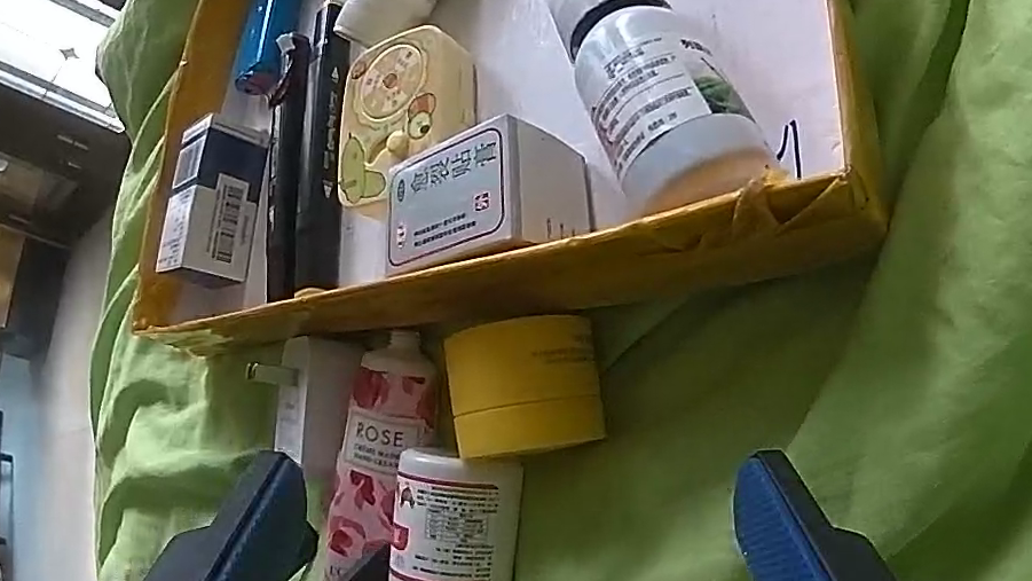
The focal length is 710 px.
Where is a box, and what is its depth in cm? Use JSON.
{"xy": [504, 182], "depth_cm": 16.5}
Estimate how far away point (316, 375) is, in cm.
22.3
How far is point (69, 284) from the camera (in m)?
2.277
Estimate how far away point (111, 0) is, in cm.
128.0
